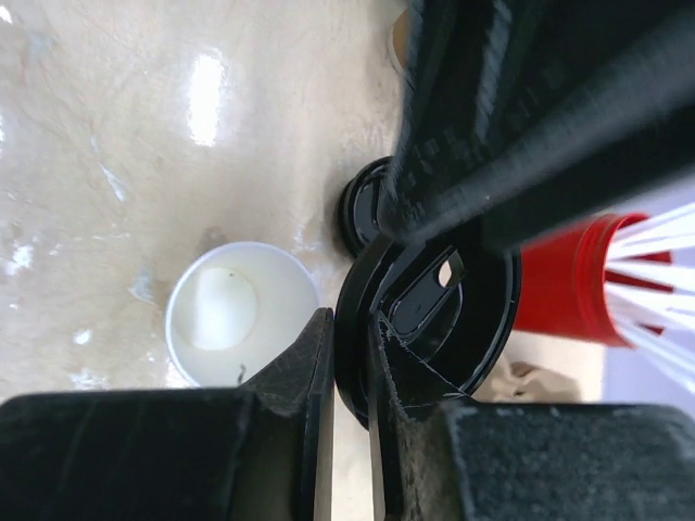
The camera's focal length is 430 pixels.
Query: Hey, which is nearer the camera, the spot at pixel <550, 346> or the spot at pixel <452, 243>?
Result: The spot at pixel <452, 243>.
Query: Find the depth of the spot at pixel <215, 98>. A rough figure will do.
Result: Around 12in.
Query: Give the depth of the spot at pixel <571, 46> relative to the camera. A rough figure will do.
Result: Around 3in.
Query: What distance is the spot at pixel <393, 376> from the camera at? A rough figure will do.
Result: Around 3in.
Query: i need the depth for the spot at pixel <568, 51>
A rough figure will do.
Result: Around 3in.
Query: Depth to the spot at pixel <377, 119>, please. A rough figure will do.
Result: Around 15in.
